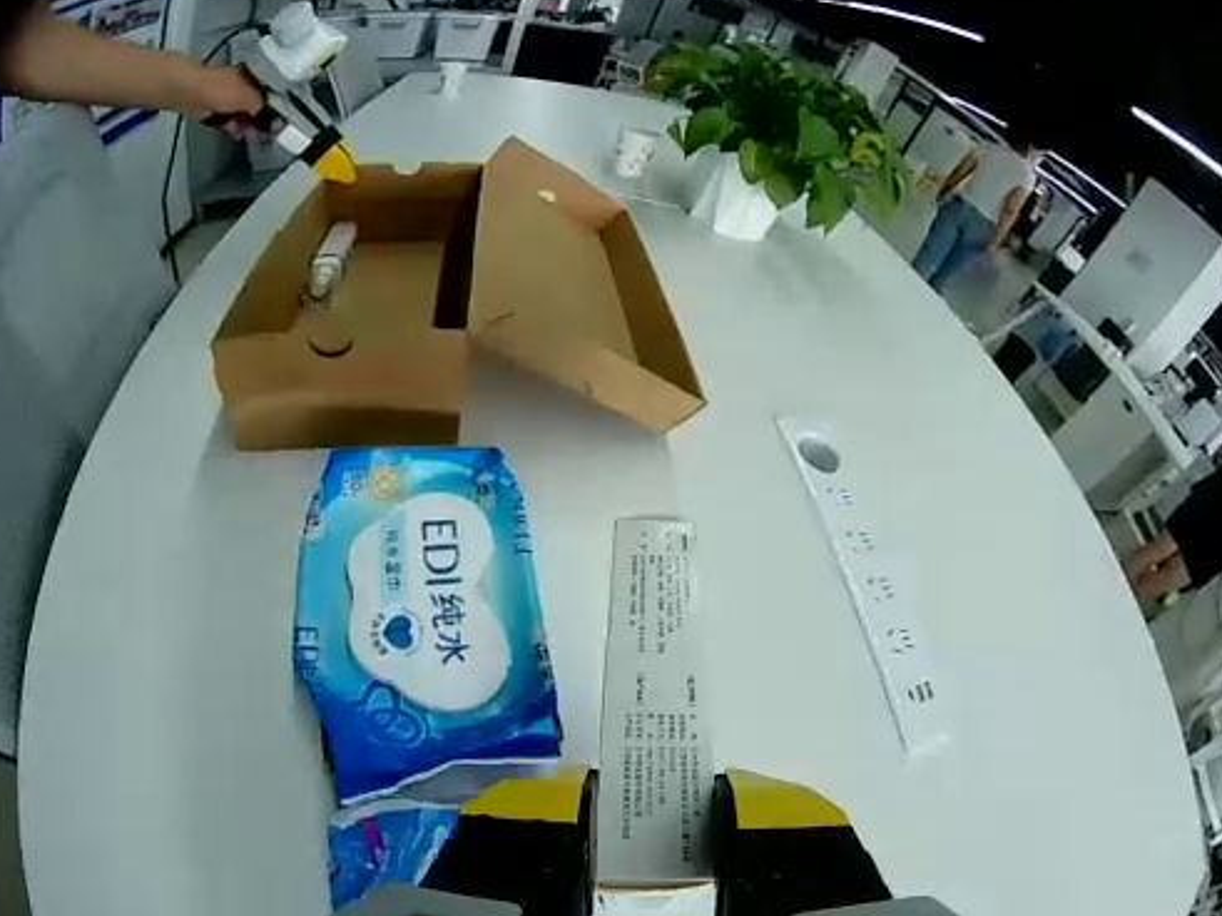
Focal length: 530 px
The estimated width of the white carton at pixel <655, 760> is 1.0 inches.
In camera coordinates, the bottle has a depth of 14.0 inches.
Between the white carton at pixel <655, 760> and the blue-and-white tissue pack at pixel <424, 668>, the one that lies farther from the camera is the blue-and-white tissue pack.
